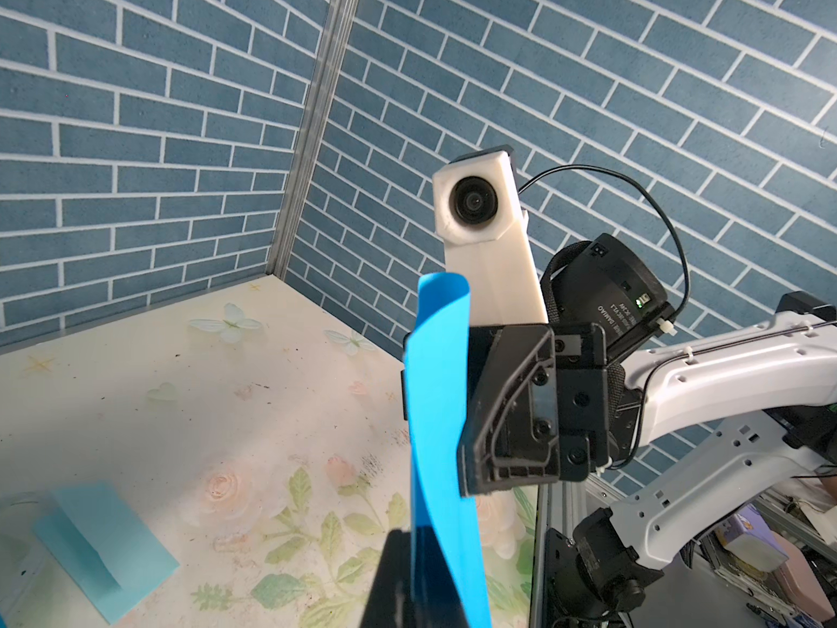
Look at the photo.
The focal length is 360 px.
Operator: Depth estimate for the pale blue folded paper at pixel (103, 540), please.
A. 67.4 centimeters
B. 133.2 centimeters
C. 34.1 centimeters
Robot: C
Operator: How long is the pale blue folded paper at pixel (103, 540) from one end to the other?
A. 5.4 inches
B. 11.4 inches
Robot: A
